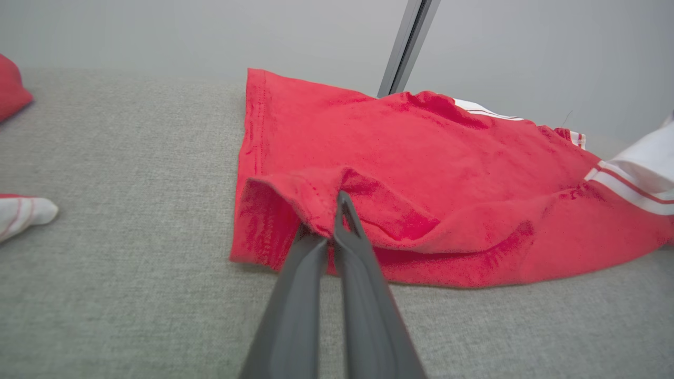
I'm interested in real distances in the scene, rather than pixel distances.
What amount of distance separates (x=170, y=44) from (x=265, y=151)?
1.646 feet

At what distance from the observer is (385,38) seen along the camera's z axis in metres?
0.559

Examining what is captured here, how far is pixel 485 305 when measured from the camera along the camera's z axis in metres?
0.142

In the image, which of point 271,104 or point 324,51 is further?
point 324,51

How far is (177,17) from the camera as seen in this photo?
1.597 feet

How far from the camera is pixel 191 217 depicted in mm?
148

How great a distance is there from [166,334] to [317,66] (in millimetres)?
579

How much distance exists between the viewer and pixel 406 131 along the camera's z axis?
0.883 ft

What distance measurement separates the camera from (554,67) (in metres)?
0.645

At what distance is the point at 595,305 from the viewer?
0.155 m

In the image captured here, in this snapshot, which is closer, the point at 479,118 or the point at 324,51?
the point at 479,118

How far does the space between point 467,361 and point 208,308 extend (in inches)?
4.90

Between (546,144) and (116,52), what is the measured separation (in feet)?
2.536

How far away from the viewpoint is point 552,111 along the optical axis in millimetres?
744

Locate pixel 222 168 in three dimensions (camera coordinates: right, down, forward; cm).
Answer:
(-7.9, -1.0, 18.0)

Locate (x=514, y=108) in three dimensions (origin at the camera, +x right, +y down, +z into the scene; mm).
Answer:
(509, -213, 723)

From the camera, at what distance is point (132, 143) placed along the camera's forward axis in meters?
0.185

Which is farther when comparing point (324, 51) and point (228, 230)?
point (324, 51)

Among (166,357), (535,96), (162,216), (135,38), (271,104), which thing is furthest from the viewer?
(535,96)

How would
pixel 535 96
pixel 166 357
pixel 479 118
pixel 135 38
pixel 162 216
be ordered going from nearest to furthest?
pixel 166 357
pixel 162 216
pixel 479 118
pixel 135 38
pixel 535 96

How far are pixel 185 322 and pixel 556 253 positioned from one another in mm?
227

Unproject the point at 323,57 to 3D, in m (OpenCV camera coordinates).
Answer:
(-0.027, -0.278, 0.570)

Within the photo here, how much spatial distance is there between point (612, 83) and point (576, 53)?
199mm
